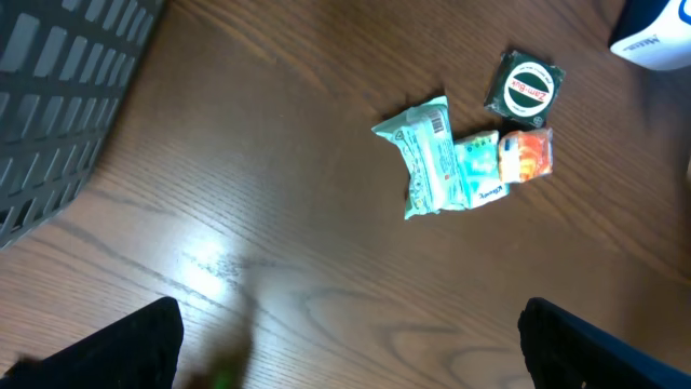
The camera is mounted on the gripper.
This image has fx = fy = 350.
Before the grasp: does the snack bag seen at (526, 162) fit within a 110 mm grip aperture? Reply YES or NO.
YES
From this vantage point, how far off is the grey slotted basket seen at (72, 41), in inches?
It's 7.9 in away.
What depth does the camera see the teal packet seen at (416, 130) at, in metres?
I'd say 0.345 m.
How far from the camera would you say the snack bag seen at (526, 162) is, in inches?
Depth: 14.2 in.
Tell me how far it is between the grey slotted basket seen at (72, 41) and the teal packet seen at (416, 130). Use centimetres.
Straight line: 26.9 cm.
